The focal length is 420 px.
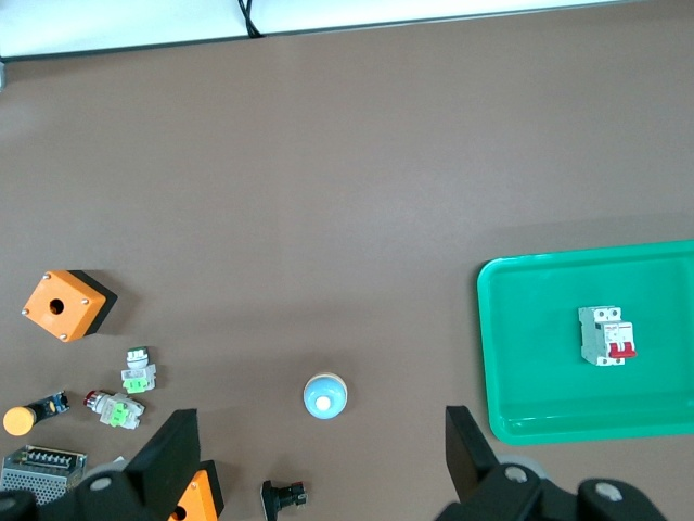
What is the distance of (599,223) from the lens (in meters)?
0.598

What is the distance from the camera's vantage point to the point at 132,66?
0.628 meters

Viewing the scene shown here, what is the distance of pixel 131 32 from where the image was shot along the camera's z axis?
62.5 cm

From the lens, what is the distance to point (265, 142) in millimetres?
620

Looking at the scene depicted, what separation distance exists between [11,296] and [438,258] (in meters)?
0.655

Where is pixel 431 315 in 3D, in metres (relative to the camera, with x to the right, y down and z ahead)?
(0.119, 0.077, 0.612)

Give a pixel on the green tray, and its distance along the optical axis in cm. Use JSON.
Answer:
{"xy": [499, 327], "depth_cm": 60.6}

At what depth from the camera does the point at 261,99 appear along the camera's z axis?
619mm

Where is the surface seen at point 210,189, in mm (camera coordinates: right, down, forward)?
(-207, -108, 625)

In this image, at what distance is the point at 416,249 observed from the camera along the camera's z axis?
611 millimetres

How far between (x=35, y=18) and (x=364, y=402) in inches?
29.87

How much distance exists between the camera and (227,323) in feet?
2.055

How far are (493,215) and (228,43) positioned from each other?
0.467 metres

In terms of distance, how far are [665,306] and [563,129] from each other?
0.958 ft

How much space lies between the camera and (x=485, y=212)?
60.6 centimetres
